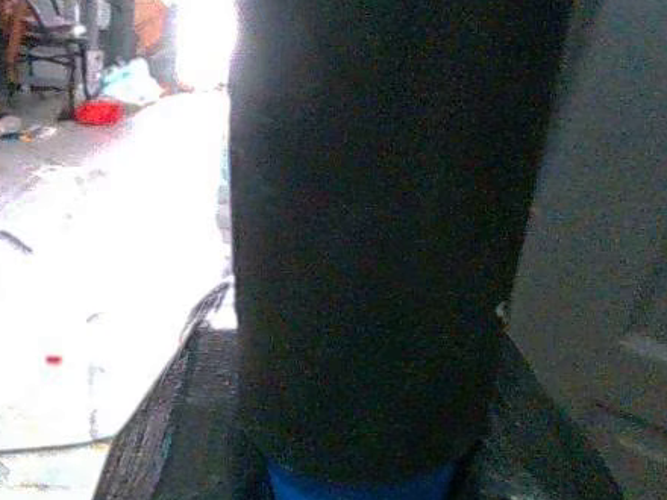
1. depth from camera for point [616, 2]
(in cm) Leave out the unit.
55.1
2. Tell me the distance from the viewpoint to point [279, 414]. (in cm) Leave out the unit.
5.8
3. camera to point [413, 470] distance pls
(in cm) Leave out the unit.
6.1
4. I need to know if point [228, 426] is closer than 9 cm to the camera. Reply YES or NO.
YES
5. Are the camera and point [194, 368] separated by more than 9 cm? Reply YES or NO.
NO
